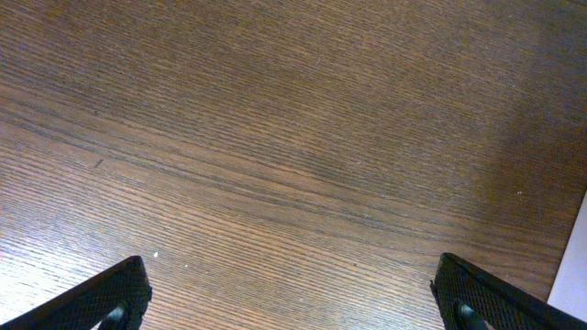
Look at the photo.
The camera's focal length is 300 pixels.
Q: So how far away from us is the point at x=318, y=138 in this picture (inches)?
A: Around 6.6 inches.
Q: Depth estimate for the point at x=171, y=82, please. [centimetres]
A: Estimated at 16.4 centimetres.
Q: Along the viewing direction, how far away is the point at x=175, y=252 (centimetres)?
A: The depth is 16.5 centimetres.
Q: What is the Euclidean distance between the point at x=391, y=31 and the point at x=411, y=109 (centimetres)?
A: My estimate is 4.6 centimetres.
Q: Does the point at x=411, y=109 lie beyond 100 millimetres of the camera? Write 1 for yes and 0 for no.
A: 1
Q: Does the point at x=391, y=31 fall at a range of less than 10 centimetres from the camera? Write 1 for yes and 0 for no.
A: 0
